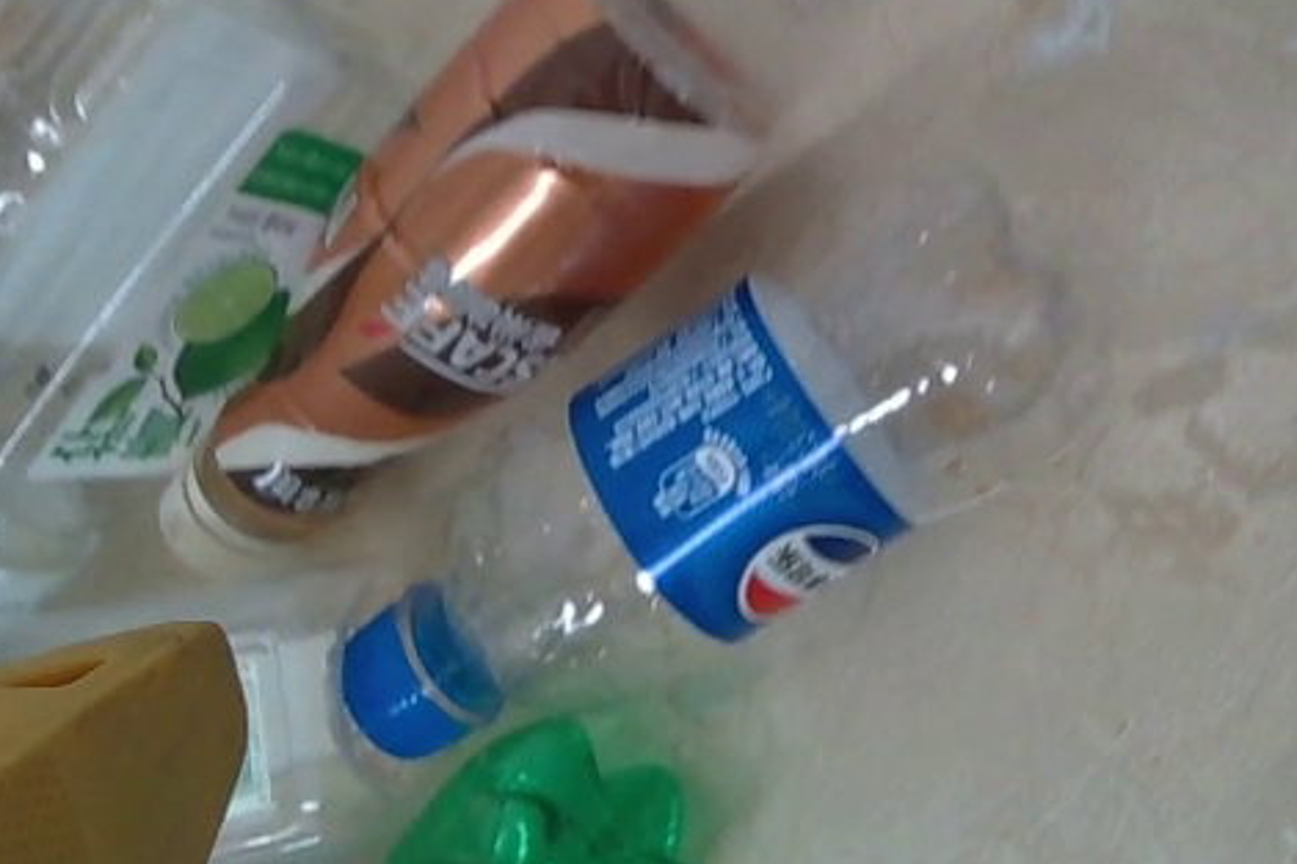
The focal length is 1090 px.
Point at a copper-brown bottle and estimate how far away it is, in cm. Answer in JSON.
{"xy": [489, 280], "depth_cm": 20.1}
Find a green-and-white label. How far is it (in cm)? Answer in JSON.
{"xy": [103, 252], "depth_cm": 21.3}
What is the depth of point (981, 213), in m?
0.232
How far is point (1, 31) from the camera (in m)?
0.234
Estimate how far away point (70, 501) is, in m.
0.246
